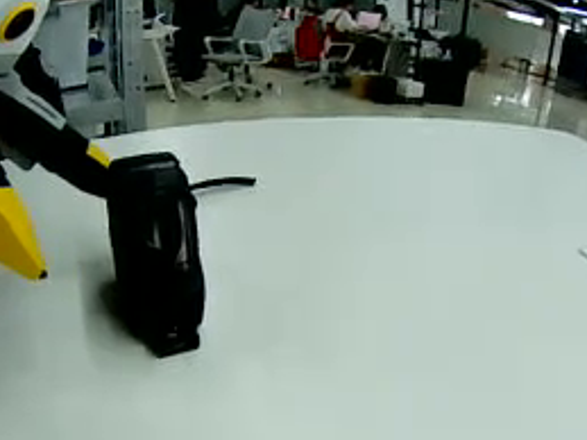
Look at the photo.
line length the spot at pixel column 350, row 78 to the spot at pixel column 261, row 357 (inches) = 199.1
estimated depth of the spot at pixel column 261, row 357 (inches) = 9.4
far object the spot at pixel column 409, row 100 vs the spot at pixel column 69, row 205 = spot at pixel column 409, row 100
